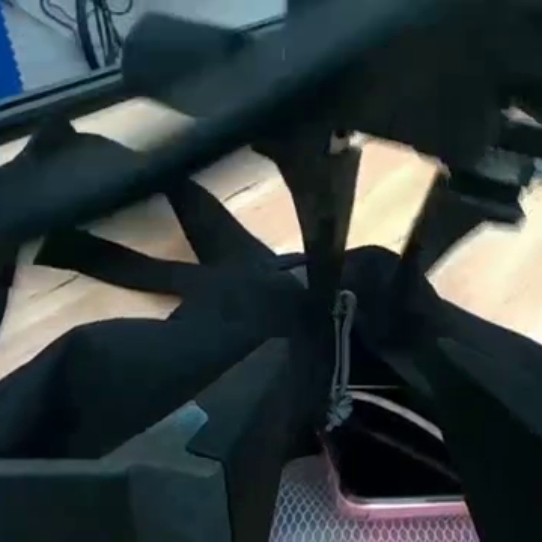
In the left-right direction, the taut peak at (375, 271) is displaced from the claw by 1.5 cm to the right.
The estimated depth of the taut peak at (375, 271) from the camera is 22.4 cm.
